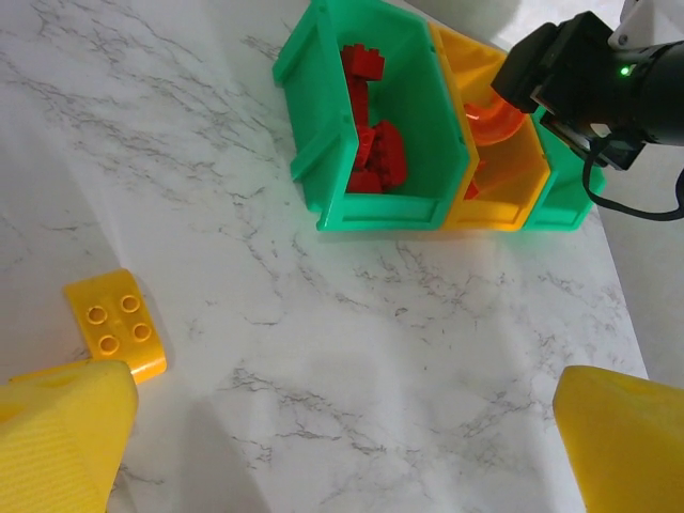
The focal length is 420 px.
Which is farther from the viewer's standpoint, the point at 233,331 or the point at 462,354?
the point at 462,354

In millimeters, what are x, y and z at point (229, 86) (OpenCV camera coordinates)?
(-86, -131, 324)

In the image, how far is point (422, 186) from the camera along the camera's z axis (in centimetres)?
35.7

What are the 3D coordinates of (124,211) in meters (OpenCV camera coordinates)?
(-0.131, -0.026, 0.252)

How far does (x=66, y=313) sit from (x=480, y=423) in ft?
1.04

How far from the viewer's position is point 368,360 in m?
0.31

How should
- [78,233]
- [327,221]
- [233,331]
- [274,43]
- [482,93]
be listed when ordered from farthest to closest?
[482,93]
[274,43]
[327,221]
[233,331]
[78,233]

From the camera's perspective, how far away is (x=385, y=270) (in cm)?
35.1

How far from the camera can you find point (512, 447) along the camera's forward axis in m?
0.37

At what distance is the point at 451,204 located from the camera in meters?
0.35

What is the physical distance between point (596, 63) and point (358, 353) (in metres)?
0.26

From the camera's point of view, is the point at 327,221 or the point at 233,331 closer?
the point at 233,331

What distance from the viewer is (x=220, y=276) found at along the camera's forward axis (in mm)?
272

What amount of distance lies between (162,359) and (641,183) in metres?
0.71

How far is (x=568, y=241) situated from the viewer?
541 mm

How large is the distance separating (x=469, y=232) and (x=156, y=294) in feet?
1.01

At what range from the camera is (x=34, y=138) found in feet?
0.78

